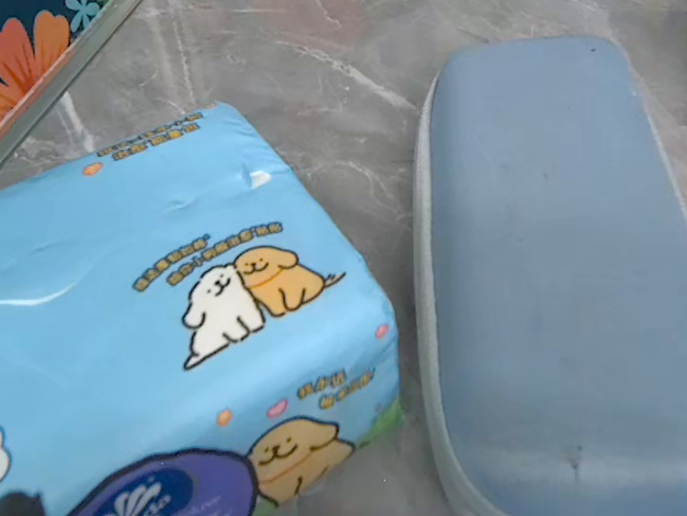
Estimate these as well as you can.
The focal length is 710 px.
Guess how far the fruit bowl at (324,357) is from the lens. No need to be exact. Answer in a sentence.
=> I can't spot any fruit bowl.
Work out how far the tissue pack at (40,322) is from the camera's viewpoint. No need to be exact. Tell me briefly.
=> Estimated at 0.18 m.
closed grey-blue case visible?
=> yes
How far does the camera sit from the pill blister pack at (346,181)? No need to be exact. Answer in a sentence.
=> There isn't a pill blister pack in this view.
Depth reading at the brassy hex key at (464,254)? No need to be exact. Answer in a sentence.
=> This photo doesn't show any brassy hex key.
